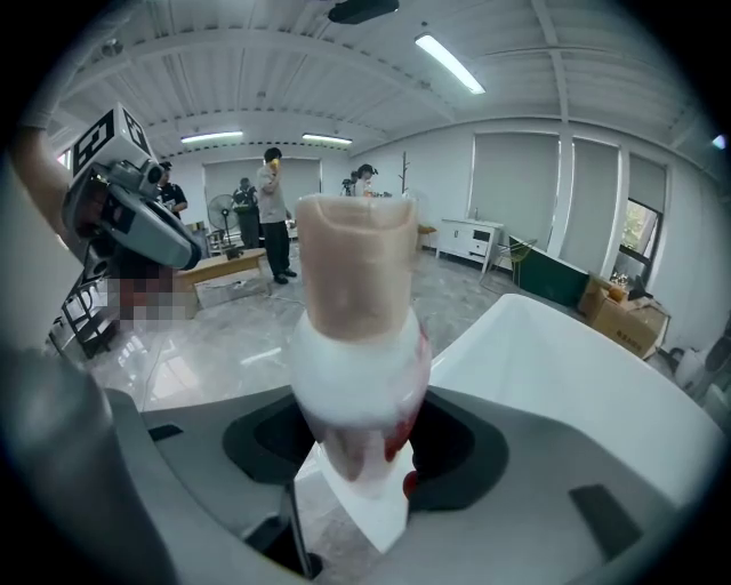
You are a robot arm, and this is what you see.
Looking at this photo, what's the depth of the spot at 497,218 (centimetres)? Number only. 263.6
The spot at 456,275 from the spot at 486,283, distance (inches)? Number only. 17.7
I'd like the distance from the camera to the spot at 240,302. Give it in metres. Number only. 1.622
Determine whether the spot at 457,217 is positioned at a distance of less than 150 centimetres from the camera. No
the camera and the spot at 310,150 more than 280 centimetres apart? Yes
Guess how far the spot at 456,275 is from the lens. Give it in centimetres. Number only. 243.1
